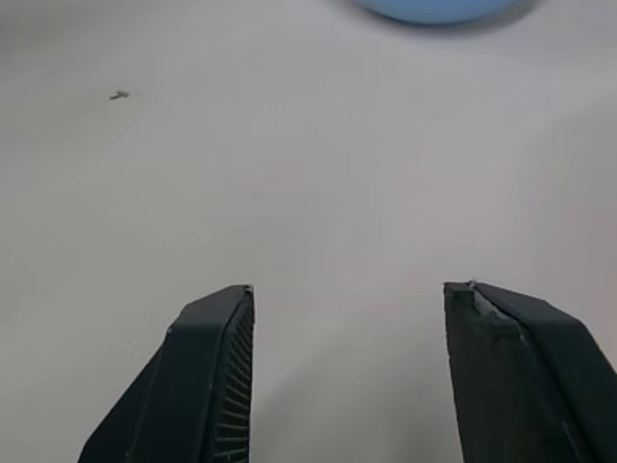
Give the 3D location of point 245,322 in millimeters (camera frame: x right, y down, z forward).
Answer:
(-9, 13, 89)

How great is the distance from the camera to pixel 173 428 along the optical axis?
6.2 cm

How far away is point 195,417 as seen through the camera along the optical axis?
0.208ft

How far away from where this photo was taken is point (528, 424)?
67mm

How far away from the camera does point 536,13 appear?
342 millimetres

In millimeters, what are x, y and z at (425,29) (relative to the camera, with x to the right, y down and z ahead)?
(61, -105, 327)

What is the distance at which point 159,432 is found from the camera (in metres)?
0.062

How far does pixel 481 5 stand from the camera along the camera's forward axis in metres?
0.301

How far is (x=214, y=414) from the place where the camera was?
0.212 feet

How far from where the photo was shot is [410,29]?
0.327m

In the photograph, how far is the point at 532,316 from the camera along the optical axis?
7.7 centimetres
